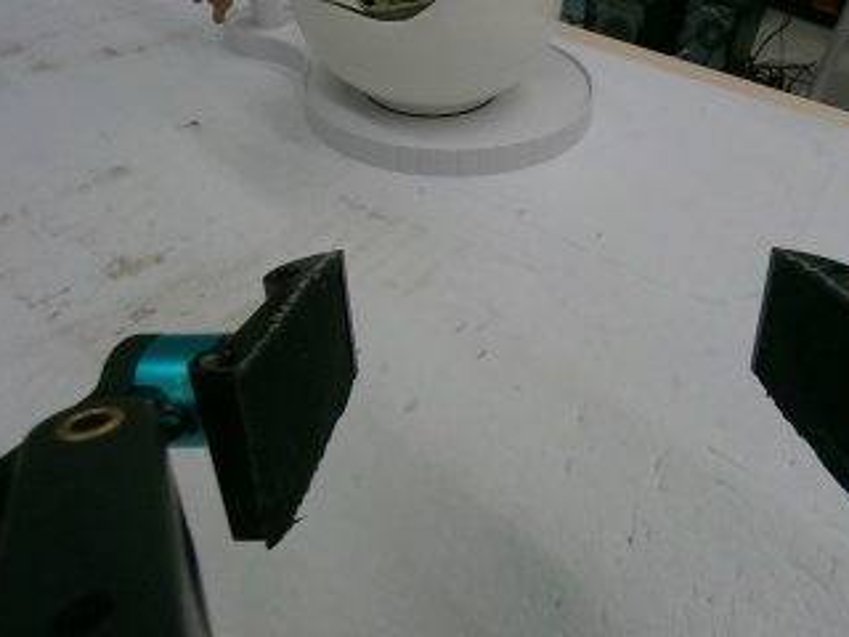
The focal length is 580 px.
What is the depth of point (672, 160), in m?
0.309
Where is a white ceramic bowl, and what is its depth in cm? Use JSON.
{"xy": [433, 62], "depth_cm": 25.5}
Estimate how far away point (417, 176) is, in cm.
28.1
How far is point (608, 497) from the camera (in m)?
0.171
